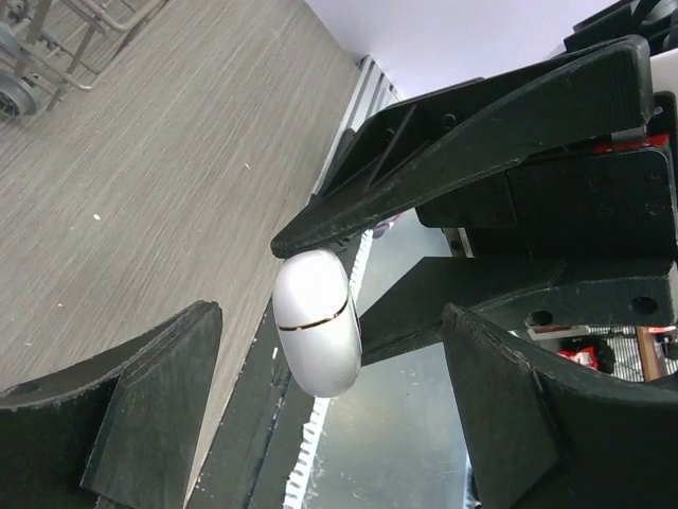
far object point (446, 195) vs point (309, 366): point (446, 195)
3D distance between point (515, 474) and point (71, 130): 16.2 inches
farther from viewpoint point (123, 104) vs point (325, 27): point (325, 27)
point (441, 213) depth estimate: 7.5 inches
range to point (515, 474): 3.5 inches
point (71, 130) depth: 14.1 inches
